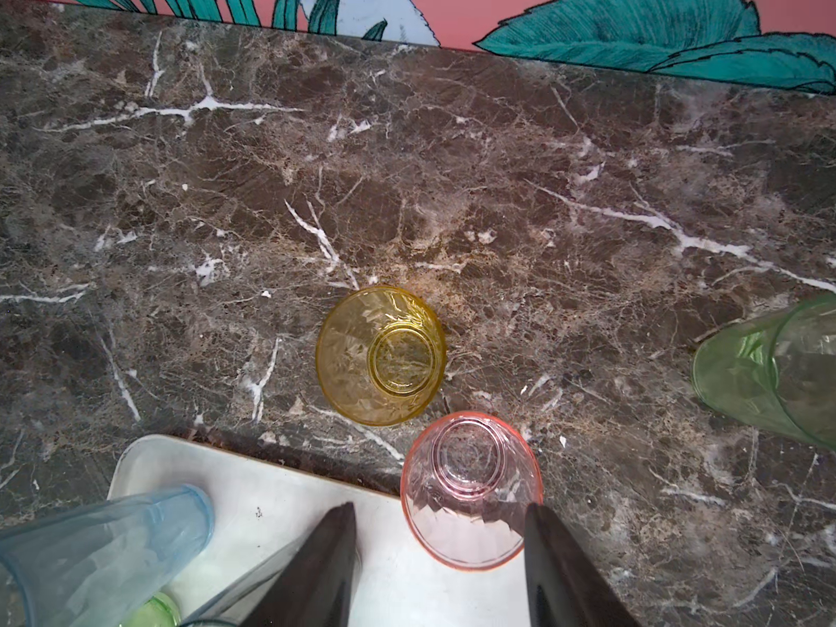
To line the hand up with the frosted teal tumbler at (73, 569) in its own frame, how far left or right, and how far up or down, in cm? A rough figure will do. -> Left by 19 centimeters, down by 10 centimeters
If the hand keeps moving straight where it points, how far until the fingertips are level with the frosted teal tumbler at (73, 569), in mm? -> Roughly 48 millimeters
